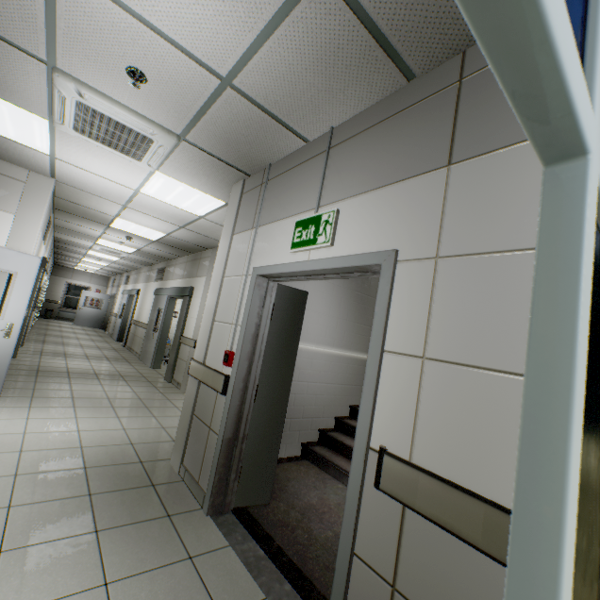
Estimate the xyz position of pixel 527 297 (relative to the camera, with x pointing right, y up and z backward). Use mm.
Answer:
(891, 9, -1179)

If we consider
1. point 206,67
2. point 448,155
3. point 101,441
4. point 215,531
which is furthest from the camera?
point 101,441

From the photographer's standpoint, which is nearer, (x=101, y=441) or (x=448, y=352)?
(x=448, y=352)

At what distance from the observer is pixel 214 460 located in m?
2.63

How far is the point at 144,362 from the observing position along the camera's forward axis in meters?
9.09

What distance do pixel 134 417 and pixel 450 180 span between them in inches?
196

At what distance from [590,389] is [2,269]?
575cm

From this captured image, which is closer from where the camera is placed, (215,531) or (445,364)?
(445,364)

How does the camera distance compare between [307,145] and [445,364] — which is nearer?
[445,364]

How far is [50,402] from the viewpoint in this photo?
4.47 meters

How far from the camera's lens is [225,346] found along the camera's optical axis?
9.82 ft

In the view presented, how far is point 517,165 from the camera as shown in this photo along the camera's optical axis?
1.32 m

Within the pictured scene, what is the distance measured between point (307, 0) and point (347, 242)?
1276 millimetres

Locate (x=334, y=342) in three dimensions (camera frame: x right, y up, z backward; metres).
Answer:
(0.53, -0.66, -4.62)

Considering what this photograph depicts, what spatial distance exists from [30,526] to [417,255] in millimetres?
3084

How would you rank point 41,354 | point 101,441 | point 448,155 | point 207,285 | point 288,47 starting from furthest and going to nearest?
1. point 41,354
2. point 207,285
3. point 101,441
4. point 288,47
5. point 448,155

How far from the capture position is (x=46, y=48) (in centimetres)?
217

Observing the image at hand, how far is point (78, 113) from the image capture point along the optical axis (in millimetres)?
2767

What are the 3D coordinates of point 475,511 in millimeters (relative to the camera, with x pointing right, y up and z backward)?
(648, -780, -1111)

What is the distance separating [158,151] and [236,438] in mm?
2967

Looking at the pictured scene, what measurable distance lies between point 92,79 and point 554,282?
3.27 metres

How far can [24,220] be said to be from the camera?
4.43 meters

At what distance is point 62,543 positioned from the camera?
1977 mm
